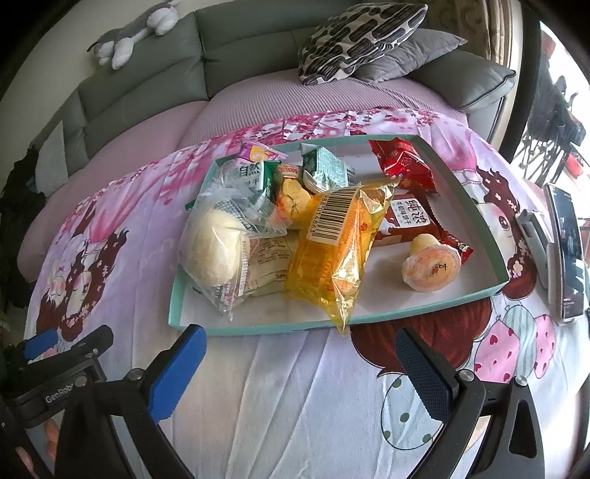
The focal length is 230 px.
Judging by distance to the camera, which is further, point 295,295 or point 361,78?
point 361,78

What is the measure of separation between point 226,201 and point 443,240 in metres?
0.19

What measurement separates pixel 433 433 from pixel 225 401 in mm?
164

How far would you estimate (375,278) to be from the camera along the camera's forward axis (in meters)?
0.18

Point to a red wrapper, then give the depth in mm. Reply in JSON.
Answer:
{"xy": [401, 165], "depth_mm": 205}

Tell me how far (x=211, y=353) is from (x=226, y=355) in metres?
0.01

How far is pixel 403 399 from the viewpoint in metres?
0.13

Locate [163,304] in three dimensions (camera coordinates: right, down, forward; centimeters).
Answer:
(-14.2, 4.6, 20.4)

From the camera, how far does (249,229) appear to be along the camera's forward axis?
0.17 metres

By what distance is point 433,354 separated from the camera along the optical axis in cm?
7.6

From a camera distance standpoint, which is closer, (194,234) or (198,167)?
(194,234)

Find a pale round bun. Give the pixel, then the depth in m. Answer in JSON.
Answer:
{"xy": [216, 251], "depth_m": 0.147}

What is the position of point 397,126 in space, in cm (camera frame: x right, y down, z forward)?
(17.3, -23.4, 32.1)

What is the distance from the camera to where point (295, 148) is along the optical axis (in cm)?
27.6

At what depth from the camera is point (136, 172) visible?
1.241ft

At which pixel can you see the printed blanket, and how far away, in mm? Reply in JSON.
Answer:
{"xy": [280, 383], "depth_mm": 152}

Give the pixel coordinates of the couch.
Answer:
(155, 74)

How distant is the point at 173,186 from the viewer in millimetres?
310

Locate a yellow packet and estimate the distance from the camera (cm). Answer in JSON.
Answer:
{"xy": [335, 251], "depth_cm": 13.5}

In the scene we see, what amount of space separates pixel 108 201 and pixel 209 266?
1.316 ft

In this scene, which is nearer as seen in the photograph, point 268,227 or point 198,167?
point 268,227

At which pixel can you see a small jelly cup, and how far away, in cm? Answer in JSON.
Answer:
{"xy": [429, 268], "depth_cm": 15.4}

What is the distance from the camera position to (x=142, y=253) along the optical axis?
0.811 feet
